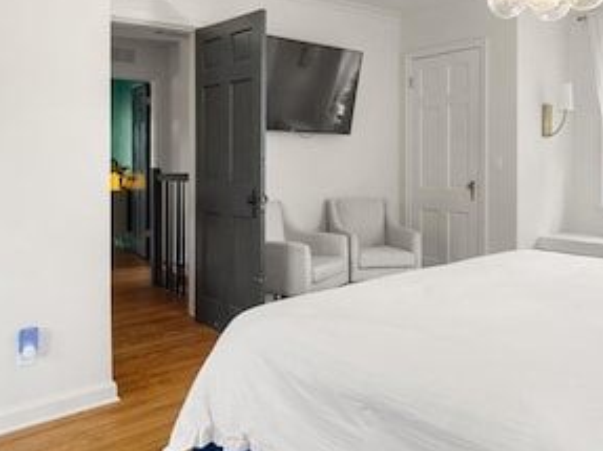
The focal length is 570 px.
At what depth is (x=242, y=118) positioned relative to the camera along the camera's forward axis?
3685mm

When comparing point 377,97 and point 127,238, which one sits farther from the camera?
point 127,238

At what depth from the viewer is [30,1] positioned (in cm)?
260

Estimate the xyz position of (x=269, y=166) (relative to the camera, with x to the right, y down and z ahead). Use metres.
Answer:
(-0.26, -0.51, 4.68)

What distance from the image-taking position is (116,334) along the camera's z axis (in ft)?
13.6

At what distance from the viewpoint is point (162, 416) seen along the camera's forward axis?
2.90 meters

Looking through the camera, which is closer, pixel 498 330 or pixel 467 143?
pixel 498 330

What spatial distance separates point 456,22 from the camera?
4854 mm

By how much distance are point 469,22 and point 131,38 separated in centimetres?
339

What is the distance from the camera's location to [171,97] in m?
5.87

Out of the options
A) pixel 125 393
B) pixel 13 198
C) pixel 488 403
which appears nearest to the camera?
pixel 488 403

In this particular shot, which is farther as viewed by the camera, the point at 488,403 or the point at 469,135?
the point at 469,135

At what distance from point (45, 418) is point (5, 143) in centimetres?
131

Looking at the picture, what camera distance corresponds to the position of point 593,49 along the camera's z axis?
4649 millimetres

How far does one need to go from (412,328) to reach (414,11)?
4280 millimetres

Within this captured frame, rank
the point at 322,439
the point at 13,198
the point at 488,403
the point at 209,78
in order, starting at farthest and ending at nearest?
the point at 209,78
the point at 13,198
the point at 322,439
the point at 488,403

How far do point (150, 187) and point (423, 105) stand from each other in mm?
2942

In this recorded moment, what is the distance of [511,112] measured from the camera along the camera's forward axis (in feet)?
15.0

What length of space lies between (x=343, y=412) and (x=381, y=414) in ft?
0.40

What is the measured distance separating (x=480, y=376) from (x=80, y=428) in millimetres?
2102

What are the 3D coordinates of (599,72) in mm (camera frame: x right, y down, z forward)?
(2530, -1310, 4602)

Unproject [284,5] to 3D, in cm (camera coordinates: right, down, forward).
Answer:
(-14, -188, 461)

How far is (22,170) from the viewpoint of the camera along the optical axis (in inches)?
105
